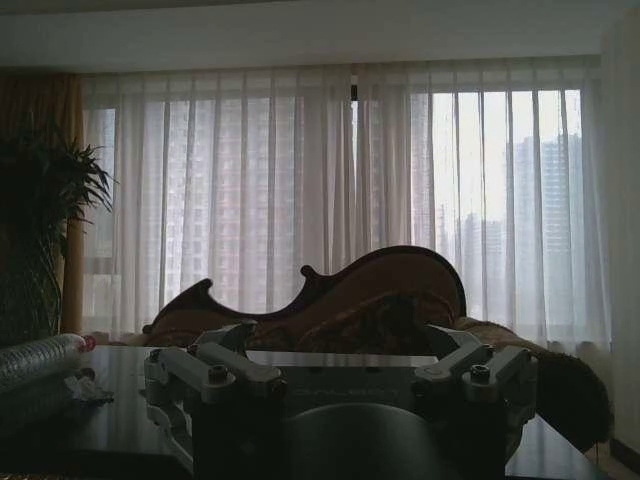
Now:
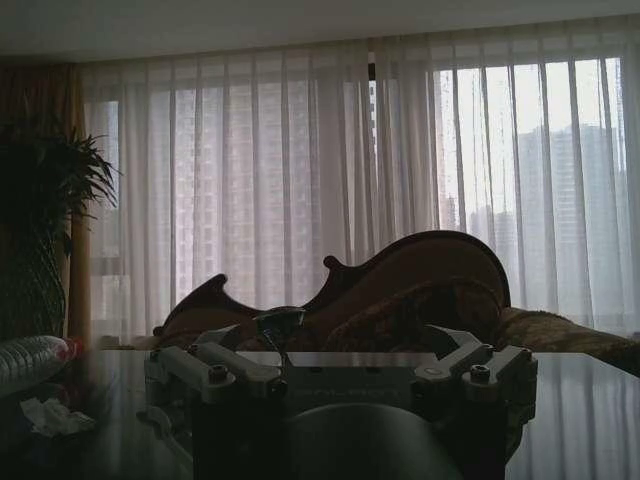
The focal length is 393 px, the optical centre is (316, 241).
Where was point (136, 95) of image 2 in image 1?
[133, 105]
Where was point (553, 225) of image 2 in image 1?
[514, 242]
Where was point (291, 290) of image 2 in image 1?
[272, 294]
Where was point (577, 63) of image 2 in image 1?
[540, 94]
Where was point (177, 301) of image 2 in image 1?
[165, 300]
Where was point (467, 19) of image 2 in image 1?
[440, 52]
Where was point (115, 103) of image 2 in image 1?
[112, 111]
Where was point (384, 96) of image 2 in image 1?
[365, 116]
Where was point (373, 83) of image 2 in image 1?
[355, 104]
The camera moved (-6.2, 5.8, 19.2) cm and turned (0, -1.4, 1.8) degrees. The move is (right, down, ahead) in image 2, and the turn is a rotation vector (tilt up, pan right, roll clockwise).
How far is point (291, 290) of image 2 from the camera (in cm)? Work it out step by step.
In image 1: (272, 294)
Lens distortion: small
Without the rotation = (272, 294) rotated by (0, 1.4, -1.8) degrees = (283, 295)
Disparity in x = 283 − 291 = -8 px, too small to triangulate
Depth by eye ≈ 247.3 cm
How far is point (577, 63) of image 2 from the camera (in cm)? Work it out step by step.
In image 1: (540, 94)
Lens distortion: small
Without the rotation = (540, 94) rotated by (0, 1.4, -1.8) degrees = (548, 85)
Disparity in x = 548 − 577 = -29 px
Pixels from centre = 548 − 316 = 232 px
Depth = (focal length × move right − pixels from centre × move ahead) ÷ disparity = (393 × (-6.2) − 232 × 19.2) ÷ (-29) = (-2436.6 − 4454.4) ÷ (-29) = -6891 ÷ (-29) = 237.6 cm
